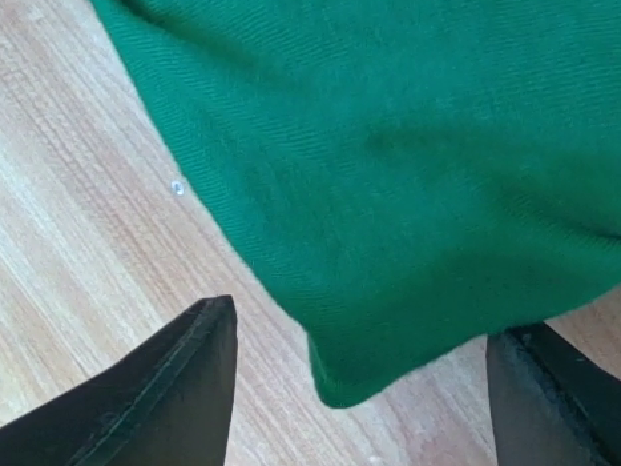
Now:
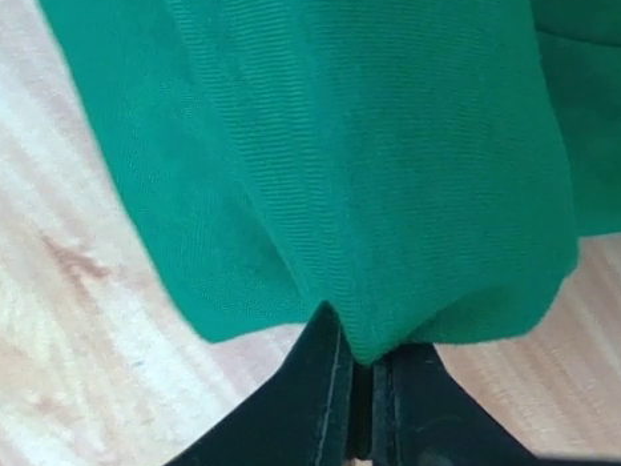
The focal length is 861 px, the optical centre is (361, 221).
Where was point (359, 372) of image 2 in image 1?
on the gripper
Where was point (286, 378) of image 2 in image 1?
on the gripper
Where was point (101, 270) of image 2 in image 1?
hidden
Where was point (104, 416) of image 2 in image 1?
out of view
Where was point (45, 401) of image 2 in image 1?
out of view
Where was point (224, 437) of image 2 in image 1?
on the gripper
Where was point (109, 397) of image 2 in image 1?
out of view
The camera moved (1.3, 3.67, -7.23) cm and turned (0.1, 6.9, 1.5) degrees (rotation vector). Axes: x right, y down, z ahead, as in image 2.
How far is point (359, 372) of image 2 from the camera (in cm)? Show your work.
Same point in image 1: it moves with the camera, so can't triangulate
Depth ≈ 11.0 cm
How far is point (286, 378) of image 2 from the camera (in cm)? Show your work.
Same point in image 1: it moves with the camera, so can't triangulate
Depth ≈ 10.7 cm
